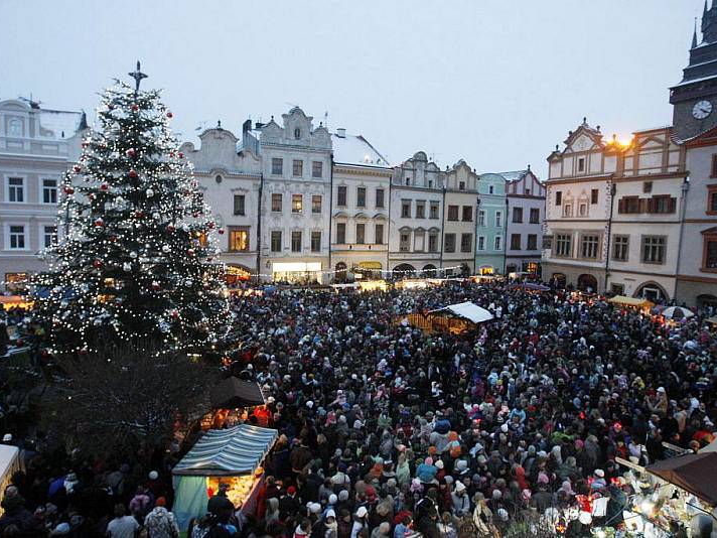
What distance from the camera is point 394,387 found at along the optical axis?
507 inches

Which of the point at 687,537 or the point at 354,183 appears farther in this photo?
the point at 354,183

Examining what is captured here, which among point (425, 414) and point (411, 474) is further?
point (425, 414)

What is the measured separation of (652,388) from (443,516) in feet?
29.6

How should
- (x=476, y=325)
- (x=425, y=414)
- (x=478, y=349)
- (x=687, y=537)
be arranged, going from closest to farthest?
1. (x=687, y=537)
2. (x=425, y=414)
3. (x=478, y=349)
4. (x=476, y=325)

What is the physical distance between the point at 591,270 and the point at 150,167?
3127 centimetres

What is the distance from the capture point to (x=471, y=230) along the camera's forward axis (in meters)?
42.6

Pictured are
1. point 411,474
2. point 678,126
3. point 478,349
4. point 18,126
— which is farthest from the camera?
point 678,126

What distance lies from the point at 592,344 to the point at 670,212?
1719 cm

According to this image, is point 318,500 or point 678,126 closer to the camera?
point 318,500

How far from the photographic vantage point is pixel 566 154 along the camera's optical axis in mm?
35891

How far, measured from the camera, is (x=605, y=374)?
14.4 m

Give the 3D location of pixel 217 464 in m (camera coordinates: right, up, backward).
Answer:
(-2.32, -3.22, -7.79)

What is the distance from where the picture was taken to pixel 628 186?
3168cm

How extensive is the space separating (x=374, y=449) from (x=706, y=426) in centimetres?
782

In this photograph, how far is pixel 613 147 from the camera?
3250 centimetres

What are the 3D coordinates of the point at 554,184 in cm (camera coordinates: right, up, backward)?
(1537, 659, -3690)

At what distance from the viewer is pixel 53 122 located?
2983cm

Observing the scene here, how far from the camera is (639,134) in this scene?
102 ft

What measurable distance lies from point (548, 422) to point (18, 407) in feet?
40.6

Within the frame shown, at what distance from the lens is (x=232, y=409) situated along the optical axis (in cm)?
1175

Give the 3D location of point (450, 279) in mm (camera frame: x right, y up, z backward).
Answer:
(6856, -785, -35052)

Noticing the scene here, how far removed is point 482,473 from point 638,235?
2869cm
